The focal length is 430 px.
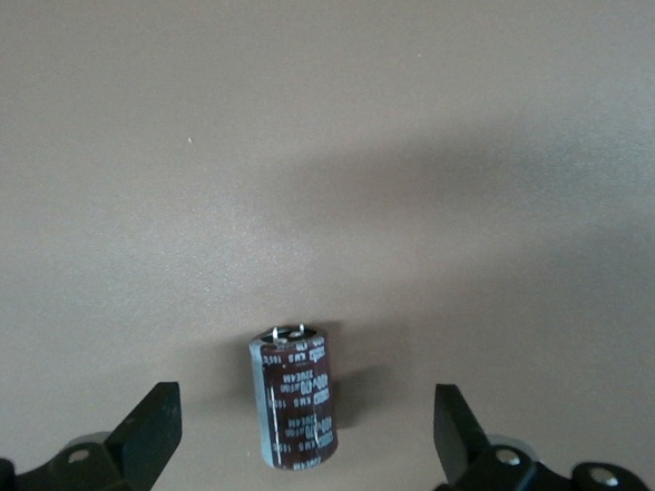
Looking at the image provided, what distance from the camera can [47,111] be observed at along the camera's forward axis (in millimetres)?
184

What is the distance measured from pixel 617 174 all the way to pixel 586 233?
0.085 feet

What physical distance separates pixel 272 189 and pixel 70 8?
11.5 centimetres

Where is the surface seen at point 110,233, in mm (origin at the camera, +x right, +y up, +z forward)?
(-93, 5, 185)

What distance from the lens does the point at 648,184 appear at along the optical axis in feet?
0.543

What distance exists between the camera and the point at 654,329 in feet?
0.553

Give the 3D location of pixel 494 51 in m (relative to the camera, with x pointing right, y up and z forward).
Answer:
(0.066, 0.076, 0.167)

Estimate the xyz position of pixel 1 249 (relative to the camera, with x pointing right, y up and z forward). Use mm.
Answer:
(-143, -2, 190)

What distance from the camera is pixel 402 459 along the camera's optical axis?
18.1 cm

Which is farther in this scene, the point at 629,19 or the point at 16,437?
the point at 16,437

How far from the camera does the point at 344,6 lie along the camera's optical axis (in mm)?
171

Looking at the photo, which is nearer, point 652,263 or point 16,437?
point 652,263

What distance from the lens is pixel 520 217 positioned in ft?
0.559

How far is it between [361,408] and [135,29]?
0.184m

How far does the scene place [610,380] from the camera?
17.1 cm

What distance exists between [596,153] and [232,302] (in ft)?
0.520

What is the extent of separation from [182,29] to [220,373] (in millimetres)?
145

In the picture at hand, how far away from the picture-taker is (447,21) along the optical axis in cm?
16.8

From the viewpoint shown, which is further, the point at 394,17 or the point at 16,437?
the point at 16,437

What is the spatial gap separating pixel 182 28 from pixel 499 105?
133 mm

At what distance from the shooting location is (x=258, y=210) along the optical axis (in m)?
0.179
